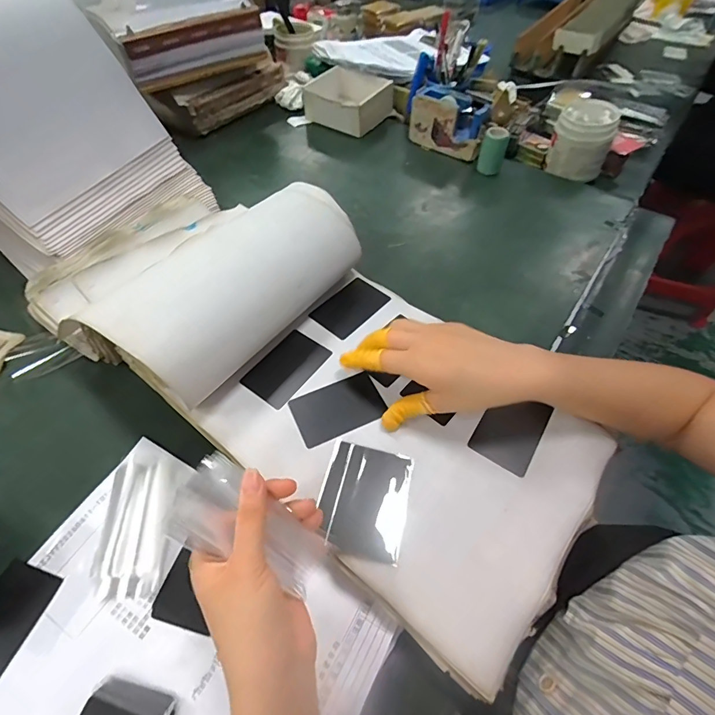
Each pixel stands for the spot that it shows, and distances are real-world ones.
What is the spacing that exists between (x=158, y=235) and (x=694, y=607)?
25.52 inches

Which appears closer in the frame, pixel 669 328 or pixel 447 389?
pixel 447 389

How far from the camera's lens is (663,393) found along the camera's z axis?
35.9cm

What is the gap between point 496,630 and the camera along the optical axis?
11.58 inches

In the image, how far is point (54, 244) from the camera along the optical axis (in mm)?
530

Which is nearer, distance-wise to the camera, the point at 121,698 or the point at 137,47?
the point at 121,698

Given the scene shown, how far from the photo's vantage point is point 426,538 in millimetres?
327

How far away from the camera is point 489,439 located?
1.212 ft

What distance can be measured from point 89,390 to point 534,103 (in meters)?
0.909

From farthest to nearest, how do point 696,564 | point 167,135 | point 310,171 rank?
point 310,171 > point 167,135 > point 696,564

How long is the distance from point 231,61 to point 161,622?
2.859 feet

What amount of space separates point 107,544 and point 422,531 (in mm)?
271

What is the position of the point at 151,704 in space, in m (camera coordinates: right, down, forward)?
(-0.144, 0.244, 0.287)

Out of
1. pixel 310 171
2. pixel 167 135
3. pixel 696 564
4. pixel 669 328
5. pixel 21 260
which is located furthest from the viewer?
pixel 669 328

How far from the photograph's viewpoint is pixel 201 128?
2.472 ft

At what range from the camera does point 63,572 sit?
34.5 cm

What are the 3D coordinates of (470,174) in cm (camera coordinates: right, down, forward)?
(19.5, -31.7, 71.0)

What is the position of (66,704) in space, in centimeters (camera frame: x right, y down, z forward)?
(-21.0, 25.1, 29.6)

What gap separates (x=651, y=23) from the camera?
111.8cm

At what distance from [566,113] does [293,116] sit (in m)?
0.497

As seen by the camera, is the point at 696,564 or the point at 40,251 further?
the point at 40,251

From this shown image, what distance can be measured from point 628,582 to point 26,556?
48.8 centimetres

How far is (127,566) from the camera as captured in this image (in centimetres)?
34.6
